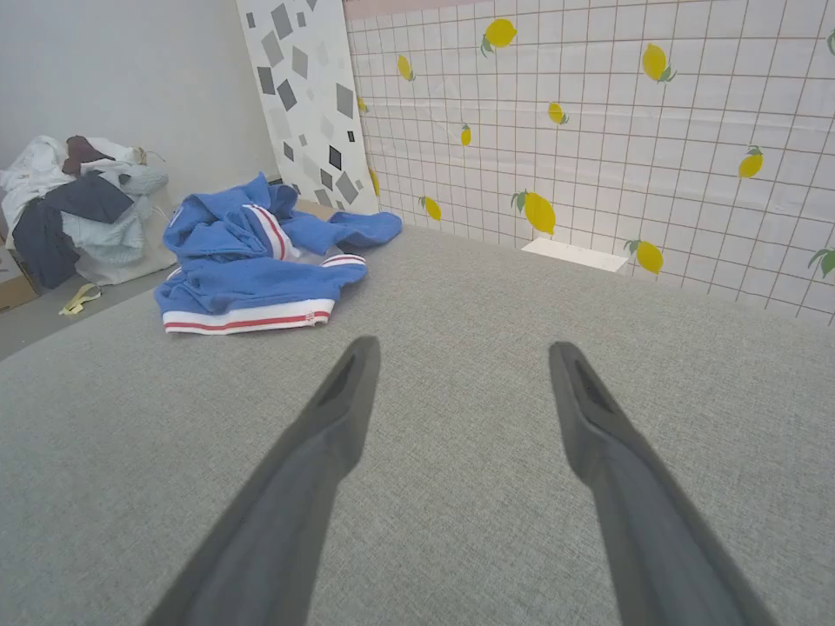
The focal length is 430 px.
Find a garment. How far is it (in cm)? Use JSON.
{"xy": [237, 289], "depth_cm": 33.5}
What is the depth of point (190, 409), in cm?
27.7
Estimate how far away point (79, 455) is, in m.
0.258
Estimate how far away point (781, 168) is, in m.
0.647
